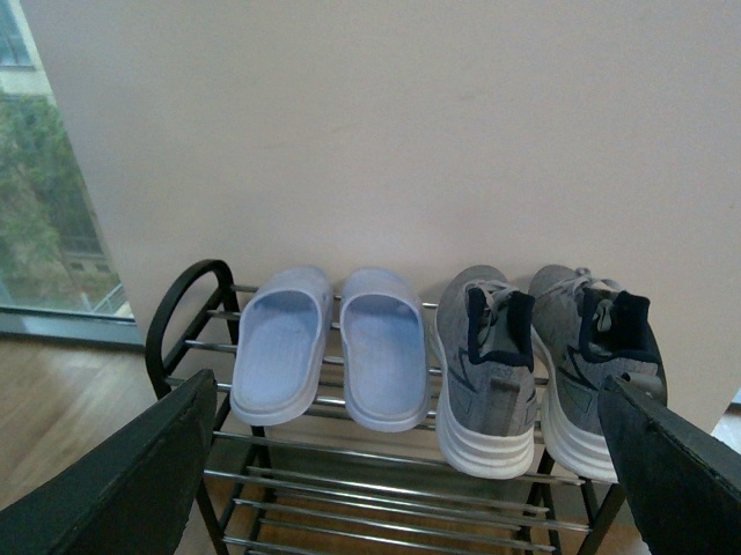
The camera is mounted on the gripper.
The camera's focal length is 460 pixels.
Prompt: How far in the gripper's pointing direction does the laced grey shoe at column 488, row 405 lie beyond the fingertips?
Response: It's 0.188 metres.

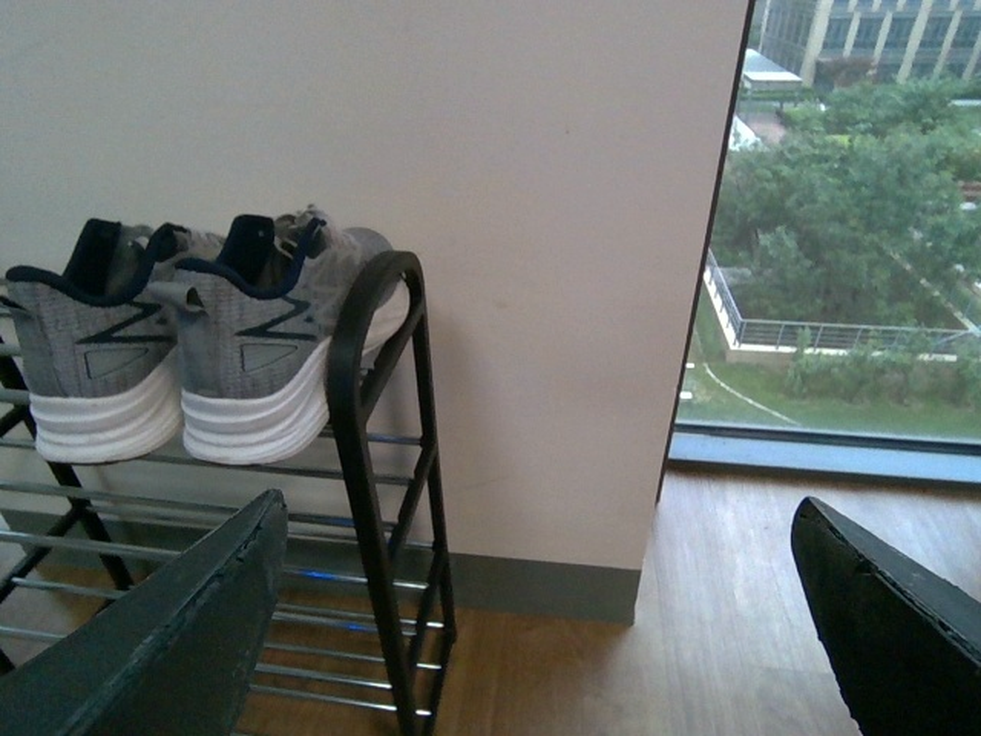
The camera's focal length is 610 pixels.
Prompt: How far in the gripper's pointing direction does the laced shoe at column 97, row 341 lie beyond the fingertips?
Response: It's 0.231 metres.

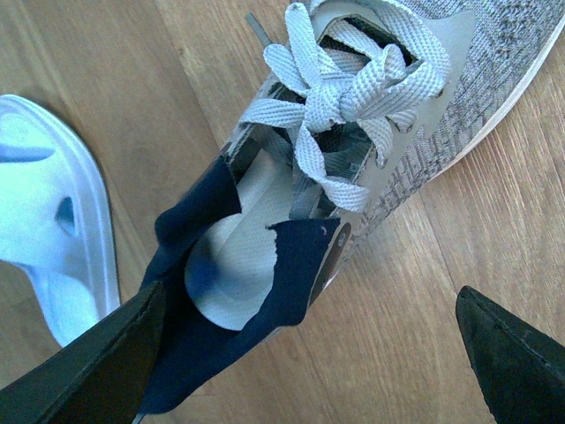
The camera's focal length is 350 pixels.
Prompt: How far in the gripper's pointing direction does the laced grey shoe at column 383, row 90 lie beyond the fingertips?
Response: It's 0.014 metres.

